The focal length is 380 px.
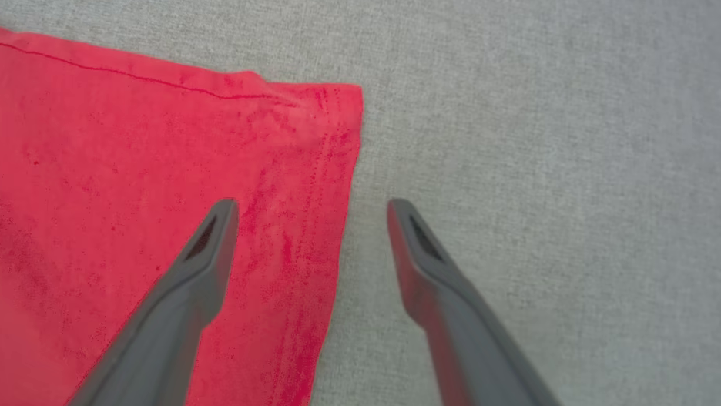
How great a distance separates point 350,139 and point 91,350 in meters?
0.143

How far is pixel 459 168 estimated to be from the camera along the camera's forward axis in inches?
7.20

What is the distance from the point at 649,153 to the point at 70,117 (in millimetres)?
280

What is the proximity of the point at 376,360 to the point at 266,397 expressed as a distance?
1.92 inches

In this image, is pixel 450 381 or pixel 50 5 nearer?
pixel 450 381

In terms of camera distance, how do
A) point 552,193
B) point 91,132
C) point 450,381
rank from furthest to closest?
point 552,193 → point 91,132 → point 450,381

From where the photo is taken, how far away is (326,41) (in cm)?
18.1

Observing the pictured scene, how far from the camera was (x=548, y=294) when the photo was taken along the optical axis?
0.184 m

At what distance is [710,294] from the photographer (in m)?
0.201

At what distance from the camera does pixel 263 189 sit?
0.162m

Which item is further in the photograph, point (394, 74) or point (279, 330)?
point (394, 74)

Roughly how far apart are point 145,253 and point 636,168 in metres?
0.236

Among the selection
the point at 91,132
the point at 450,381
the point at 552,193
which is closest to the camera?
the point at 450,381

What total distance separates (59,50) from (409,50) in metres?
0.167

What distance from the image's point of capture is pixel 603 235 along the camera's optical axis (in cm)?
19.3

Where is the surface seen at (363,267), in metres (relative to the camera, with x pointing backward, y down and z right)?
(-0.169, 0.028, 0.001)

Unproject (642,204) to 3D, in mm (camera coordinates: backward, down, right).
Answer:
(-200, 1, 136)

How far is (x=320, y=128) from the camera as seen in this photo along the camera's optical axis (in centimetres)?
16.8

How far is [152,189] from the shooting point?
154 mm

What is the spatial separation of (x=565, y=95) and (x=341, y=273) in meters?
0.144

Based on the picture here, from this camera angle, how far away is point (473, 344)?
0.072 m

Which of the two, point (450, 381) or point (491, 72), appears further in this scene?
point (491, 72)

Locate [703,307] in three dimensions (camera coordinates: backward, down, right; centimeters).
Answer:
(-19.9, 5.0, 16.5)
